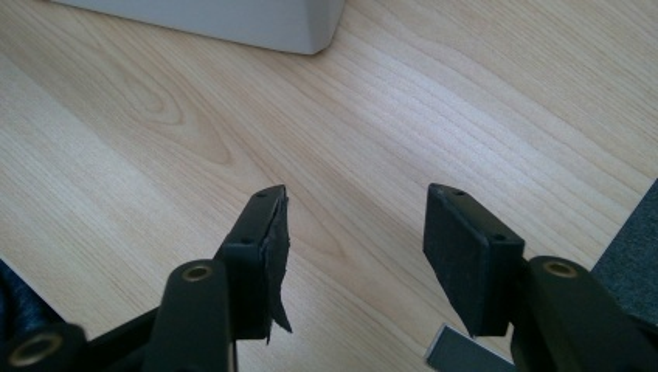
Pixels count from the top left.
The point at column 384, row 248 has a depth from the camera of 17.7 cm.
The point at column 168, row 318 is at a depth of 5.6 cm.
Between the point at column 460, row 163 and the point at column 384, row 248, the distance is 6.2 cm.
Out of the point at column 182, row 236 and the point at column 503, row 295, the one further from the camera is the point at column 182, row 236.
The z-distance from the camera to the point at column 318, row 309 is 17.4 cm.
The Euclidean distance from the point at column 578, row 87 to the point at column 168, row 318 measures 22.2 cm.
